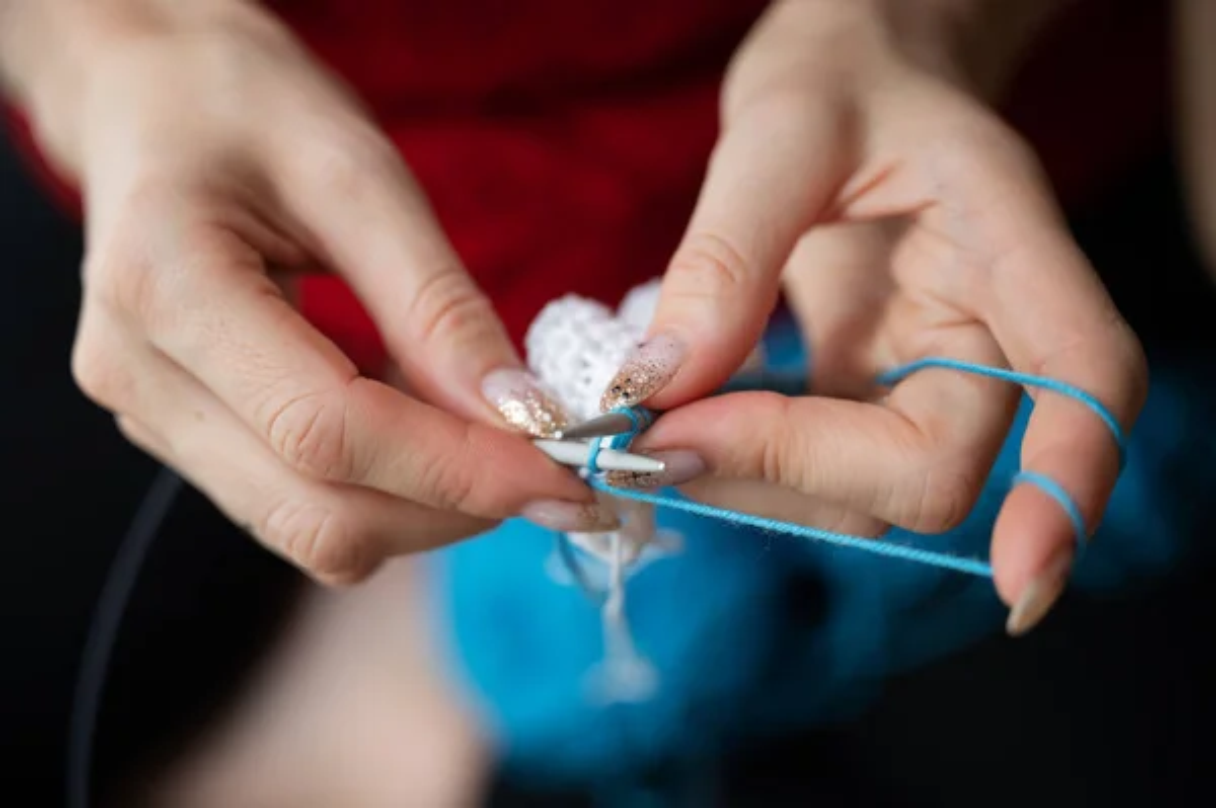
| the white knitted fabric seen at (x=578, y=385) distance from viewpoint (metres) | 0.472 |
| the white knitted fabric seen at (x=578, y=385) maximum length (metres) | 0.125 |
